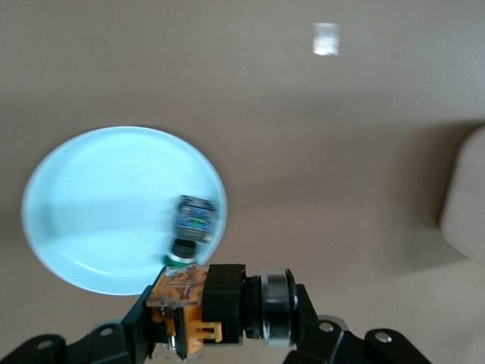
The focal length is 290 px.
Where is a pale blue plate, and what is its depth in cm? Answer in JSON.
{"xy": [101, 196], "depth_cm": 29.3}
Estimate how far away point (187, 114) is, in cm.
29.3
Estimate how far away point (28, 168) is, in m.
0.266
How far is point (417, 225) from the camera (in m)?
0.457
